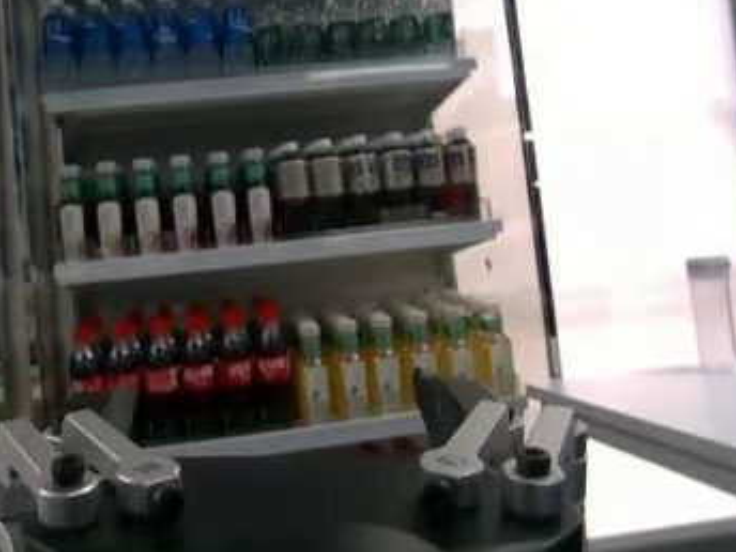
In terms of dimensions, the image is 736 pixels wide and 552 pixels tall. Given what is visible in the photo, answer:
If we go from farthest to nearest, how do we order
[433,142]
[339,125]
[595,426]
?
[339,125] > [433,142] > [595,426]

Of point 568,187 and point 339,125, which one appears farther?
point 568,187

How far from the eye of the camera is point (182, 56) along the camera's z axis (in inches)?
54.48

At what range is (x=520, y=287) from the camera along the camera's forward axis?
171.2 centimetres

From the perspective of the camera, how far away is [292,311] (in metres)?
1.682

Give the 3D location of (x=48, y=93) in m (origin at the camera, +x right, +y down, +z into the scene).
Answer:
(-0.617, -0.353, 1.279)

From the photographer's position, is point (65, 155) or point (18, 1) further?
point (65, 155)

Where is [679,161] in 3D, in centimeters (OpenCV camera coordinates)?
(88.2, -33.4, 217.7)

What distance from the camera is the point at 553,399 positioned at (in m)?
1.215

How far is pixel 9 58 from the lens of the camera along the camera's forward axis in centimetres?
113.1

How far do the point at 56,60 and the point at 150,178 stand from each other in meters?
0.305

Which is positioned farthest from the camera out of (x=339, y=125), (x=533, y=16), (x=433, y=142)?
(x=533, y=16)

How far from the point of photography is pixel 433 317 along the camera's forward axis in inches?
57.05

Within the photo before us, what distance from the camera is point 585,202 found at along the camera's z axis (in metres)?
2.097

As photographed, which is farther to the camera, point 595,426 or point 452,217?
point 452,217

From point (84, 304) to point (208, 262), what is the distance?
39.5 centimetres

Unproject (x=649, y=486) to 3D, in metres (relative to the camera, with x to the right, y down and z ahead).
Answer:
(0.766, 0.581, 2.137)

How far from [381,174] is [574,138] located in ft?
2.881

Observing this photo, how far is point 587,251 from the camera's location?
2.095 metres

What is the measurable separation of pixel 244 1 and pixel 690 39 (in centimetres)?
141.8

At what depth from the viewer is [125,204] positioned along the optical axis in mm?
1326

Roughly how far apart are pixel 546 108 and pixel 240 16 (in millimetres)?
1016

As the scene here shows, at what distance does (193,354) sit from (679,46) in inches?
67.32
